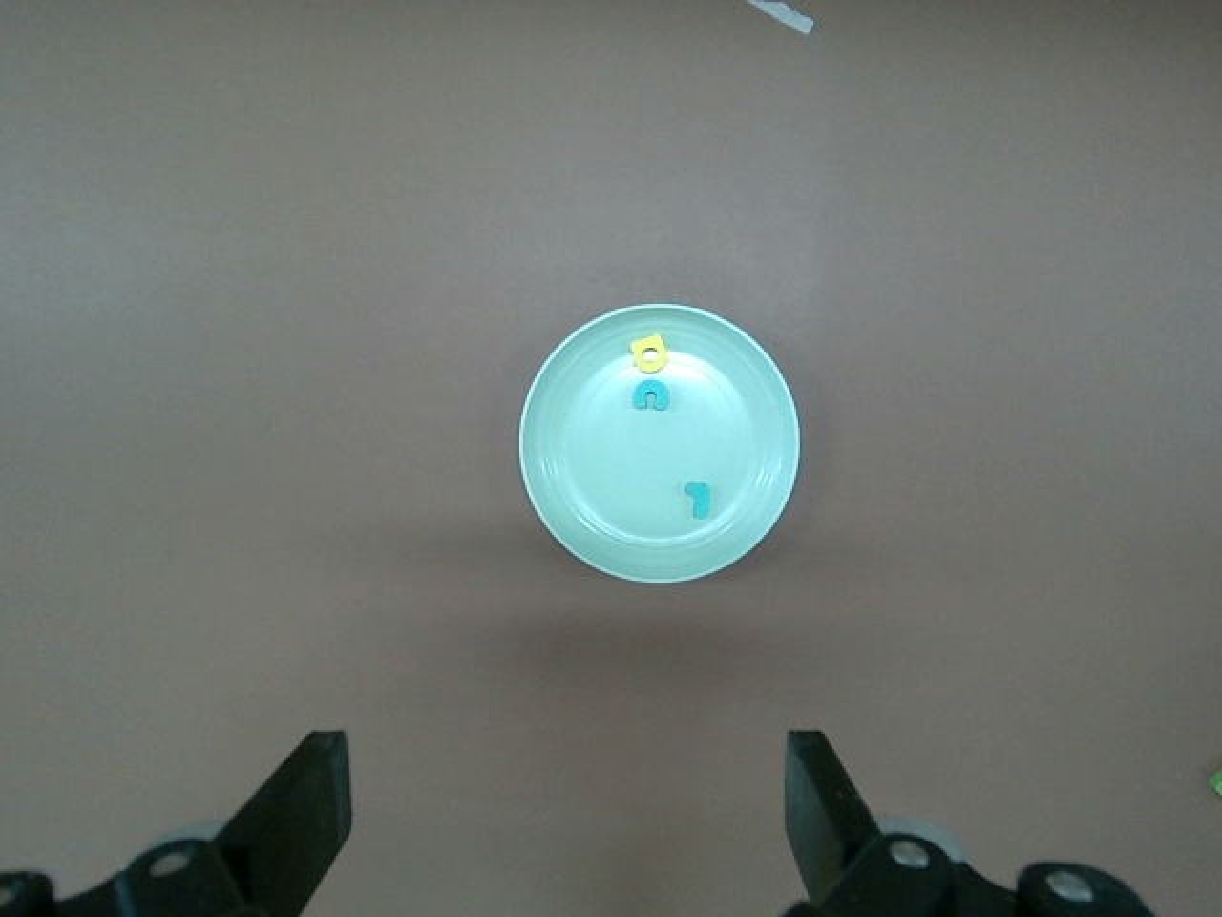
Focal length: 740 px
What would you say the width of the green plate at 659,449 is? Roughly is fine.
About 20 centimeters across.
